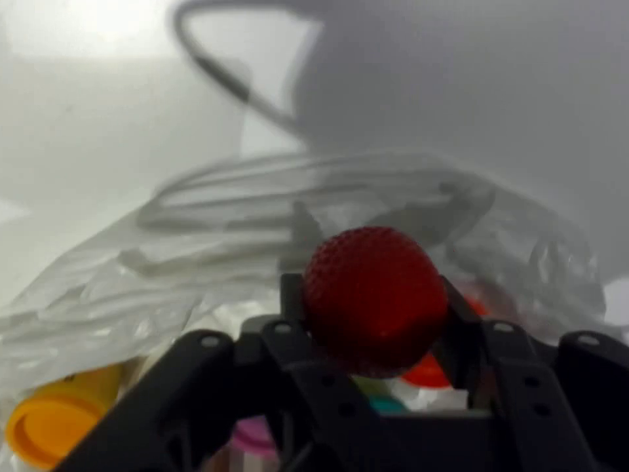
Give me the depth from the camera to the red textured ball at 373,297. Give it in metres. Looks like 0.135 m.
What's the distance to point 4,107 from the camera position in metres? That's 0.210 m.
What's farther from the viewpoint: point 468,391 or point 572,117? Point 572,117 lies farther out.
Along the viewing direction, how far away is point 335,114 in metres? Approximately 0.227 m.
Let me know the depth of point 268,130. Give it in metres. It's 0.227 m away.
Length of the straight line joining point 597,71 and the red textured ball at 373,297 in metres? Estimated: 0.174 m.
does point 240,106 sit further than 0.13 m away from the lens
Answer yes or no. yes
